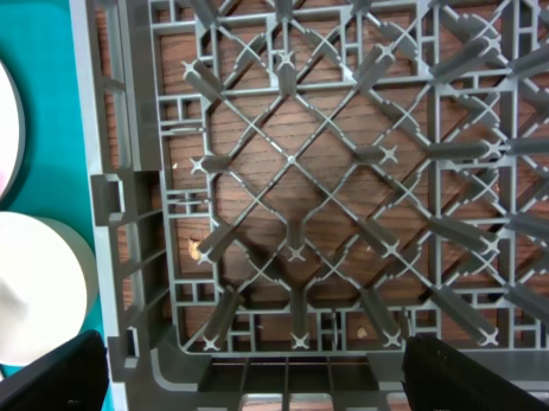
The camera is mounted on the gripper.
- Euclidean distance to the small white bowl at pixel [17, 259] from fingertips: 28 cm
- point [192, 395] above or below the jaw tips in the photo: below
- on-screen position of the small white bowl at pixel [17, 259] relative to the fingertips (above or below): above
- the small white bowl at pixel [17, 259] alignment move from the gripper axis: left 19 cm, down 9 cm
